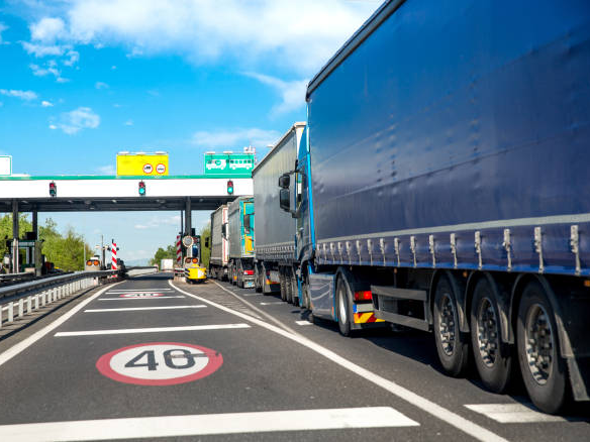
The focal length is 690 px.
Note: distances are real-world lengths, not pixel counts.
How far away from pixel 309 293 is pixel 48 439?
784 centimetres

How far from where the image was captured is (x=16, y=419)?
211 inches

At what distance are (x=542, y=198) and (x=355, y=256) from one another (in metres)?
4.75

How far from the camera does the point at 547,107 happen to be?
4696 mm

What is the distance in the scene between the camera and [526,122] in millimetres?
4946

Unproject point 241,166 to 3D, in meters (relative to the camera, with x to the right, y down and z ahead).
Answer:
(-4.20, -4.36, 54.43)

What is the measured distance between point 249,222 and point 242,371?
16779mm

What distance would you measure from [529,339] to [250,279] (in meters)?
20.4

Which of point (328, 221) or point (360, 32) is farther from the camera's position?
point (328, 221)

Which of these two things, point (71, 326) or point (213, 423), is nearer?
point (213, 423)

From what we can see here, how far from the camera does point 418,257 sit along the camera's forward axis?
705 cm

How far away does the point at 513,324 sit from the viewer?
551 cm

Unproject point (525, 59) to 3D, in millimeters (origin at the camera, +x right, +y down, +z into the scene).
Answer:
(1660, -1166, 4934)

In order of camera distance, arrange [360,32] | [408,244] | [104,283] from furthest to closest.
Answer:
[104,283], [360,32], [408,244]

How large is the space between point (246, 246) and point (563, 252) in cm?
2047

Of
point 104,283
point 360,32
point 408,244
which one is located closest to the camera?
point 408,244

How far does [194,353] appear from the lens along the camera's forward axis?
8.67 meters

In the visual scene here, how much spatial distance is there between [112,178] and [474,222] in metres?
41.7

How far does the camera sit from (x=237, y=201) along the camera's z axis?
26.1 meters

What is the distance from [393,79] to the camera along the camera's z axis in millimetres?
7624

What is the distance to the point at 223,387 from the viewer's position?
21.5 feet

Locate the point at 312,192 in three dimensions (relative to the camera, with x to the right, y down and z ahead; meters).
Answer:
(0.30, -0.49, 11.73)

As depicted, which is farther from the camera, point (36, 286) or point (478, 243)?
point (36, 286)
